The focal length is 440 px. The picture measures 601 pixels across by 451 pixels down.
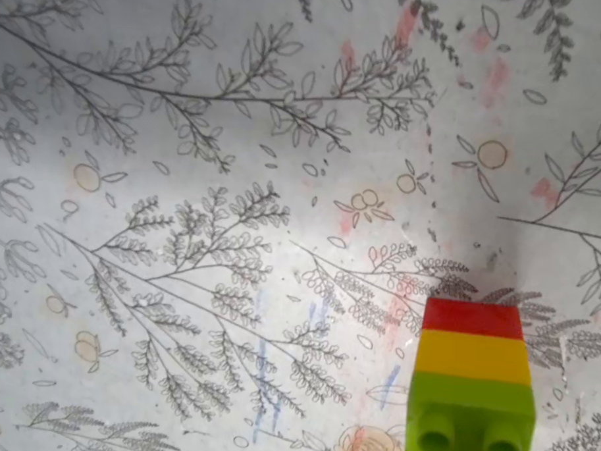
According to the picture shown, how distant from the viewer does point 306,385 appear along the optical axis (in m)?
0.17

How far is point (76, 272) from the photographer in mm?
192

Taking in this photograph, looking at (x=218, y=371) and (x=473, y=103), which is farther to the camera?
(x=218, y=371)

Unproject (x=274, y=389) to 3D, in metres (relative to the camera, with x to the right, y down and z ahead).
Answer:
(-0.008, 0.060, 0.181)

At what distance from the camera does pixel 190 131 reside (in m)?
0.16

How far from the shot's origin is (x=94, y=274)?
0.623 feet

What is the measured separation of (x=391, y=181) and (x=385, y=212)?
10mm

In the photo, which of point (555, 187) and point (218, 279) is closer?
point (555, 187)

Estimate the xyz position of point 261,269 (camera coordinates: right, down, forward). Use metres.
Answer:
(-0.011, 0.015, 0.164)

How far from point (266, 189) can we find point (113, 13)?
0.205 feet

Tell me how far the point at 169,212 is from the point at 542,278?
12.7cm

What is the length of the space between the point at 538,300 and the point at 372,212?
6.2 cm

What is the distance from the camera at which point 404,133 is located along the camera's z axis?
0.13 metres

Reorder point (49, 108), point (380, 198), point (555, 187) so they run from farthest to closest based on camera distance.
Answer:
1. point (49, 108)
2. point (380, 198)
3. point (555, 187)

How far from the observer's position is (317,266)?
156mm

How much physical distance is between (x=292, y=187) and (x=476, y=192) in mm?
59

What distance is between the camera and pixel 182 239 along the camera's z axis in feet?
0.56

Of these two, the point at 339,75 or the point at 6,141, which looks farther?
the point at 6,141

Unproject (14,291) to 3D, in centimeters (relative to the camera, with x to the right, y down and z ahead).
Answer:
(-10.4, 2.5, 20.6)

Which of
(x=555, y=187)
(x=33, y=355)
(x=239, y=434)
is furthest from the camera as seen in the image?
(x=33, y=355)

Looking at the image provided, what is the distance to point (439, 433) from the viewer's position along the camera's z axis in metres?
0.10

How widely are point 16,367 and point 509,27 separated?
227 millimetres

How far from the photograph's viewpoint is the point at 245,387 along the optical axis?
0.18 m
